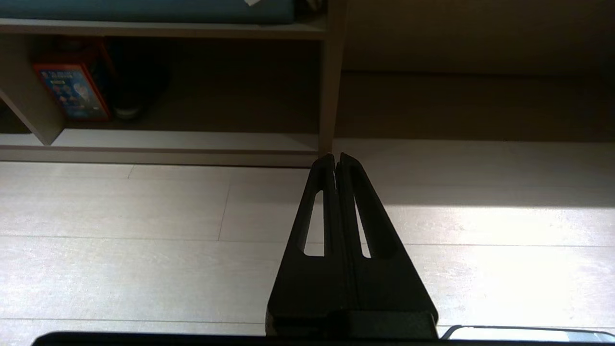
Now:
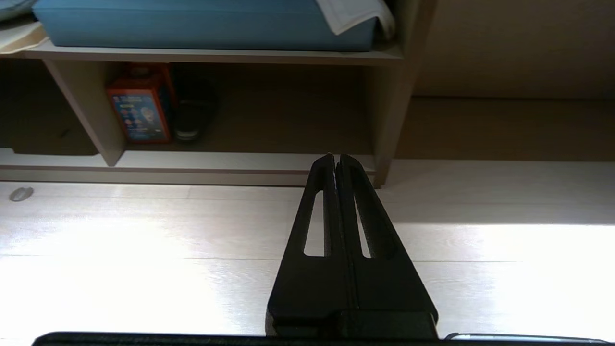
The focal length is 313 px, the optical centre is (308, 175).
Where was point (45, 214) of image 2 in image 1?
out of view
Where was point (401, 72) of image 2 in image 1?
[327, 46]
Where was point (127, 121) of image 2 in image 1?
[61, 98]
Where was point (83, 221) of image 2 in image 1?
[18, 201]
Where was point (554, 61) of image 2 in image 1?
[522, 35]
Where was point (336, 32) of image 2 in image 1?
[249, 3]
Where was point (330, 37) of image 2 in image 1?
[246, 8]
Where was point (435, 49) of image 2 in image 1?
[395, 22]
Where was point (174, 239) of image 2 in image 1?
[109, 219]
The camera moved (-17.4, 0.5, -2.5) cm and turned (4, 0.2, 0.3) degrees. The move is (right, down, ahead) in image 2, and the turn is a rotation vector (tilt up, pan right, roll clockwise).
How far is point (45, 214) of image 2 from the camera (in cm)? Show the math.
In image 1: out of view, so can't triangulate
Estimated depth ≈ 89.3 cm
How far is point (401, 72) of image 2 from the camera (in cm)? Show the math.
In image 1: (327, 46)
Lens distortion: small
With the camera's turn undone = (327, 46) rotated by (-4, -0.2, -0.3) degrees = (325, 71)
Shift in x = 325 − 401 = -76 px
Pixels from centre = 325 − 308 = 17 px
Depth = (focal length × move right − pixels from centre × move ahead) ÷ shift = (313 × (-17.4) − 17 × (-2.5)) ÷ (-76) = (-5446.2 − (-42.5)) ÷ (-76) = -5403.7 ÷ (-76) = 71.1 cm
